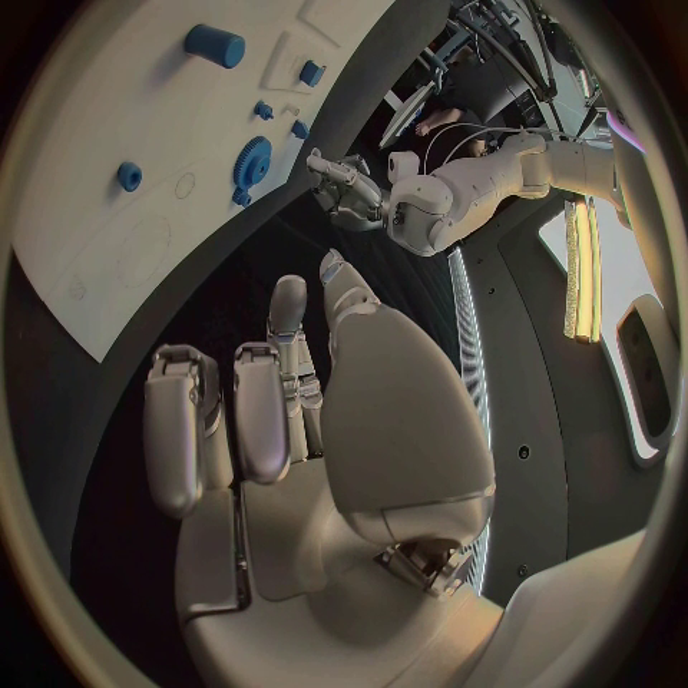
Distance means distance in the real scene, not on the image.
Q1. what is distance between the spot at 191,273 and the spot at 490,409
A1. 179.7 centimeters

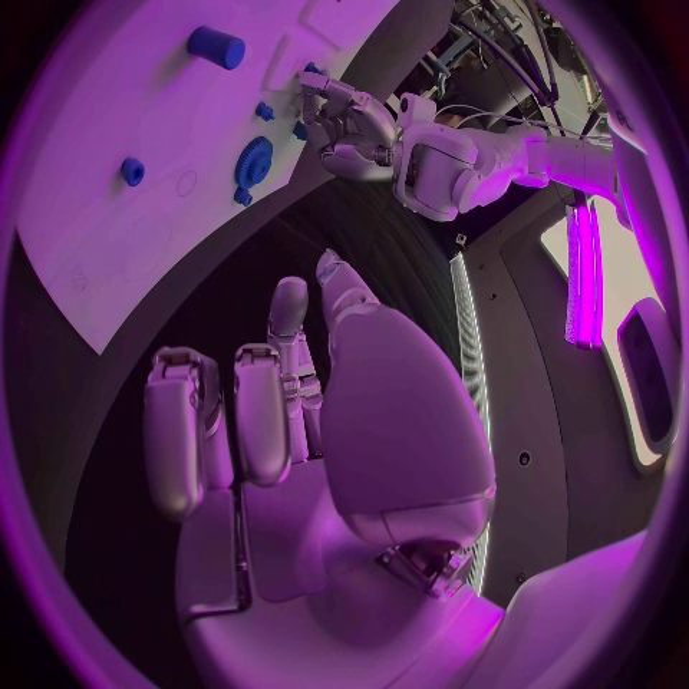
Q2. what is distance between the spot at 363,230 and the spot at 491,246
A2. 203.9 centimeters

